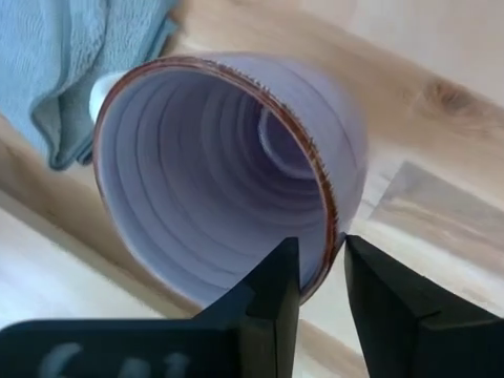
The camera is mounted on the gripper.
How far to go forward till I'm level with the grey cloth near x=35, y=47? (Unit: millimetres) 134 mm
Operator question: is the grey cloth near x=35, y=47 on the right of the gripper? No
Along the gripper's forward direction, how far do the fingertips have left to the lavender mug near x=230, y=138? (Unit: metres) 0.070 m
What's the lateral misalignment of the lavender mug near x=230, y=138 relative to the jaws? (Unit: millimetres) Left by 39 mm
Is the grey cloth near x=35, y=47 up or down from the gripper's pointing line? Up
